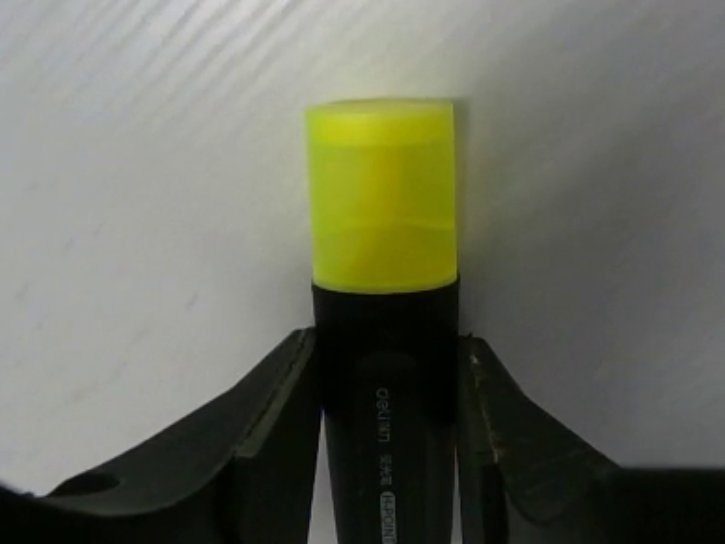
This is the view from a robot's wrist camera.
Query: Of the surface at <233, 435> and the surface at <584, 207>, which lies nearer to the camera?
Result: the surface at <233, 435>
Query: I'd like the distance from the camera to the surface at <366, 399>. Report lengths in centimeters.
Result: about 13.6 centimetres
Query: how far away is the surface at <299, 367> from the surface at <366, 399>
Report lengths in centimeters.
Result: about 1.9 centimetres
Query: Estimate, in the real 3D scene, the distance from the surface at <17, 21> to the surface at <584, 207>. Report lengths in centimeters.
Result: about 11.1 centimetres
Query: How far off is the surface at <17, 21> from whoever took this picture in centimeters?
Result: about 13.9 centimetres
Query: How far away does the surface at <237, 474> sit from the point where this was shot in centimeters?
Result: about 8.1 centimetres
Query: How far would I have to move to get from the surface at <502, 200> to the surface at <237, 474> in a straight line in centimeters?
Result: about 8.0 centimetres
Query: distance camera the surface at <299, 367>
Report lengths in centimeters.
Result: about 12.3 centimetres
